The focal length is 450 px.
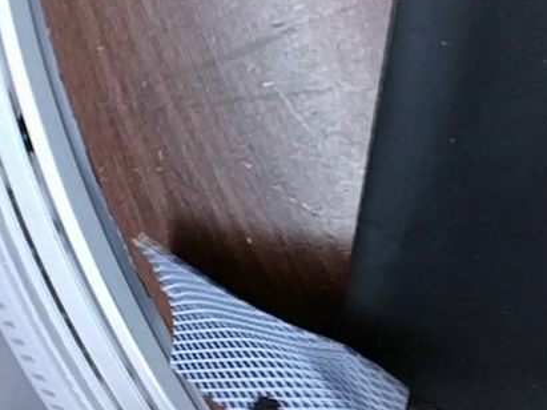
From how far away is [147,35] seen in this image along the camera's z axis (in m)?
0.114

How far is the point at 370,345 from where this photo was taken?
110mm

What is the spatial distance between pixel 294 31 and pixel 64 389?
214 millimetres

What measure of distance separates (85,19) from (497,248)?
0.130 meters

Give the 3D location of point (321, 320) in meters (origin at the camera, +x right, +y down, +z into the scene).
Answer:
(0.012, 0.031, 0.119)

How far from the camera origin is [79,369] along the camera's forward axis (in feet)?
0.646

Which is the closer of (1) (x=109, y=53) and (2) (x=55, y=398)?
(1) (x=109, y=53)

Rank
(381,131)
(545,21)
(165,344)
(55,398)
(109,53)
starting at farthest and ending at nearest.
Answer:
(55,398) > (165,344) > (109,53) > (381,131) > (545,21)

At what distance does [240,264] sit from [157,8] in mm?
73

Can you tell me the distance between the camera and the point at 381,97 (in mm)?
88

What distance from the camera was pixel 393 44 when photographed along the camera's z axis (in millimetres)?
83

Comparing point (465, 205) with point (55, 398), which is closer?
point (465, 205)

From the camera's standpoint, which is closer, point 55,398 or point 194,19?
point 194,19

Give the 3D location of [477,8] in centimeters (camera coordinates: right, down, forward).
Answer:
(3.7, -3.6, 7.2)

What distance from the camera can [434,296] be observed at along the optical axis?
97mm

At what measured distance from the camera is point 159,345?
0.167m

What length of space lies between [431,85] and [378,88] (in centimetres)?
1.2

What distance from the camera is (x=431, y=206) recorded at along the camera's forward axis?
9.0cm

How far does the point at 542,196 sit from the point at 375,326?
0.167 feet

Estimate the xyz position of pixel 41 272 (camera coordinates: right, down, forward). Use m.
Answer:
(-0.104, 0.031, 0.184)

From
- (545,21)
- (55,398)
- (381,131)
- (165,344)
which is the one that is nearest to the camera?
(545,21)

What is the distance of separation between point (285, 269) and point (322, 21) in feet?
0.207

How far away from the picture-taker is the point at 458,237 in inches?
3.52
